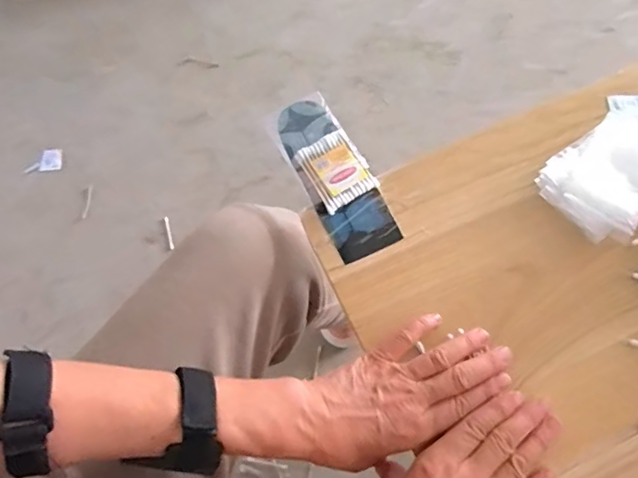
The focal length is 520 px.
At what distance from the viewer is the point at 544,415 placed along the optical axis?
15.65 inches

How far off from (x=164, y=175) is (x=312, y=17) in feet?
1.685

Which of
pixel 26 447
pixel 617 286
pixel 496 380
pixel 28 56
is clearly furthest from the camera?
pixel 28 56

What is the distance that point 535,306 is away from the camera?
0.443 metres

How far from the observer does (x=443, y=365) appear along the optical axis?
399mm

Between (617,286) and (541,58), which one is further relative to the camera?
(541,58)

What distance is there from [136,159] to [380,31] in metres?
0.610

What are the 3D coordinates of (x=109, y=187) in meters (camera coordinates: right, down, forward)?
(-0.429, -0.105, 1.094)

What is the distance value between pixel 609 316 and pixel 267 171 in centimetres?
78.9

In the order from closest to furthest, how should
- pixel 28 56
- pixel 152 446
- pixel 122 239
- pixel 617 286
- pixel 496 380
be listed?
pixel 152 446 → pixel 496 380 → pixel 617 286 → pixel 122 239 → pixel 28 56

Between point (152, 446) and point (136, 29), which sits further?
point (136, 29)

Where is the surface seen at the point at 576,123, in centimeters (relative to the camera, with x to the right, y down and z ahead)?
(25.3, -11.3, 51.2)

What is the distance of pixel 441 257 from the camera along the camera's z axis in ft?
1.533

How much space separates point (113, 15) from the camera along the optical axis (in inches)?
51.05

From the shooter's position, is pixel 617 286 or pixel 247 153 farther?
pixel 247 153

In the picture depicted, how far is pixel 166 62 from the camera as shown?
1.241 meters

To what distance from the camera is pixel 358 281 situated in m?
0.462

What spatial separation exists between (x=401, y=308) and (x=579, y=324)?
15.1 cm

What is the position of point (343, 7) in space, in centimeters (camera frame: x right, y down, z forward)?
(5.8, -54.2, 125.0)

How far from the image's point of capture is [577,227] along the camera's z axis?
1.504ft

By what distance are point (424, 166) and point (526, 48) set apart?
2.757 ft

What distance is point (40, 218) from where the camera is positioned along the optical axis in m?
1.088

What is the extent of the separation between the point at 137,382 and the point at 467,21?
45.21 inches
